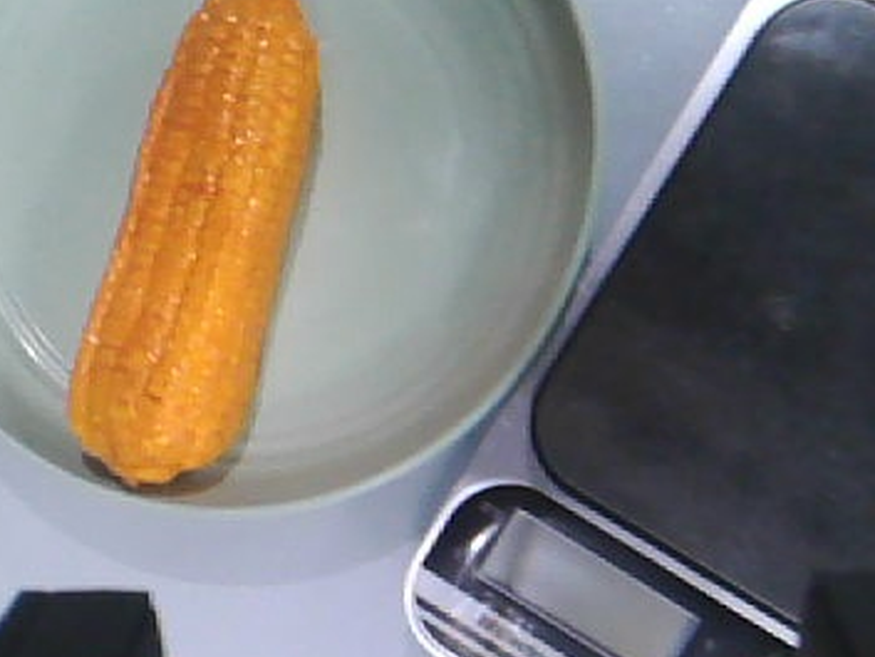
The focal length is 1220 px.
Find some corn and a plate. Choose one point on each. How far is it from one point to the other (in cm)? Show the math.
Corn: pixel (179, 318), depth ≈ 30.7 cm
Plate: pixel (444, 219), depth ≈ 34.0 cm
Gap across the image ≈ 7.2 cm
Depth gap = 34.0 - 30.7 = 3.3 cm
Distance = √(gap across the image² + depth gap²) = √(7.2² + 3.3²) = 7.9 cm
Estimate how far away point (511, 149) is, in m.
0.336
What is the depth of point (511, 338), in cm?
31.9
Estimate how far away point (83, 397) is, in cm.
31.2
